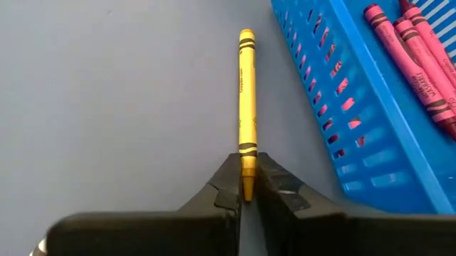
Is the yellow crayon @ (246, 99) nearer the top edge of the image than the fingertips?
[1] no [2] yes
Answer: 2
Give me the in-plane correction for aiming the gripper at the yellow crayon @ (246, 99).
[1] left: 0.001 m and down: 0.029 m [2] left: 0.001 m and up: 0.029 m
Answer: 2
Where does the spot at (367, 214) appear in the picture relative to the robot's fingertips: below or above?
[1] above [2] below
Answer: 2
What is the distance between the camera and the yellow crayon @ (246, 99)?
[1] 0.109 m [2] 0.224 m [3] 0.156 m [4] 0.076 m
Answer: 1
